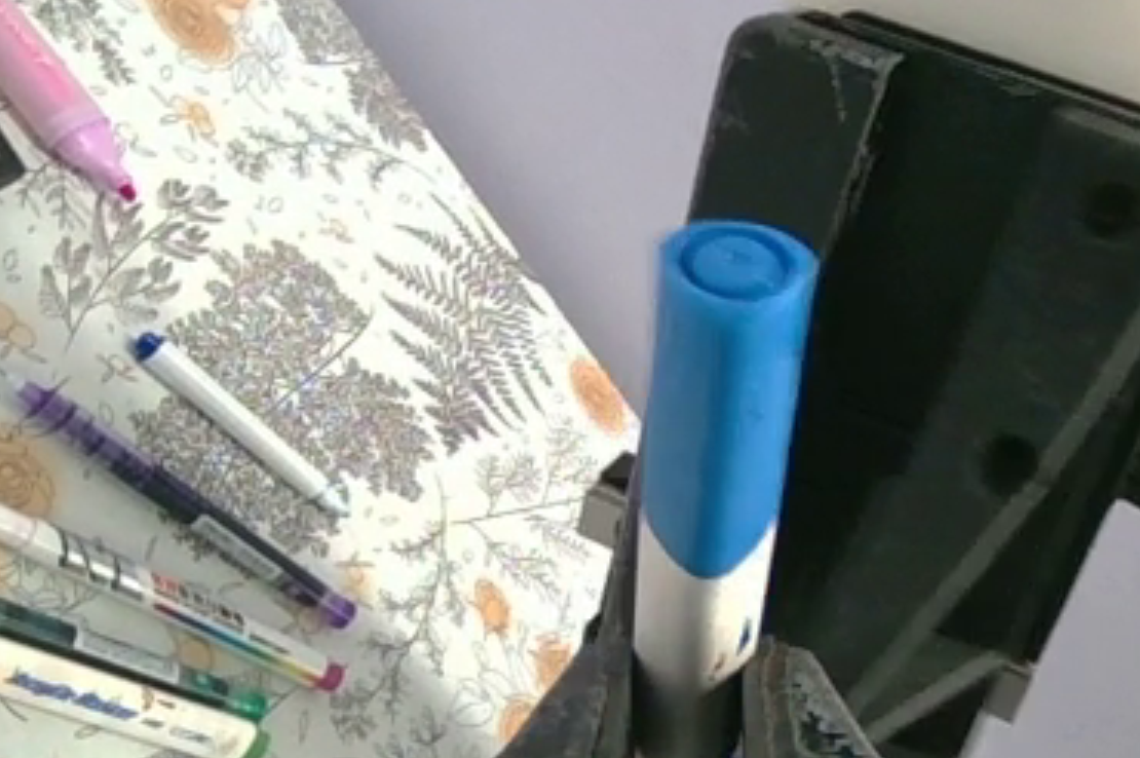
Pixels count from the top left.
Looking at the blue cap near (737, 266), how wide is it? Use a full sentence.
A gripper closing on the blue cap near (737, 266) needs an opening of about 1.1 centimeters.

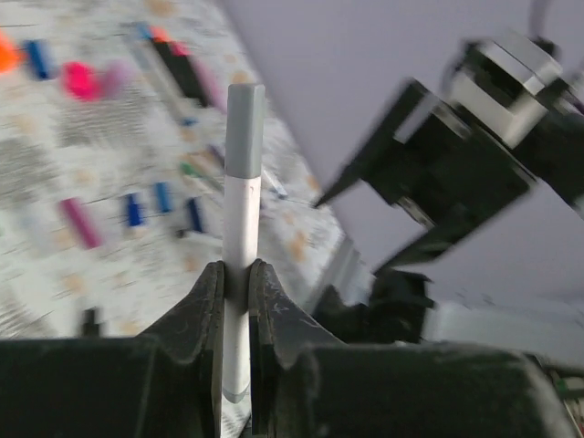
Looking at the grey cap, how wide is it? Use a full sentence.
A gripper closing on the grey cap needs an opening of about 1.1 centimeters.

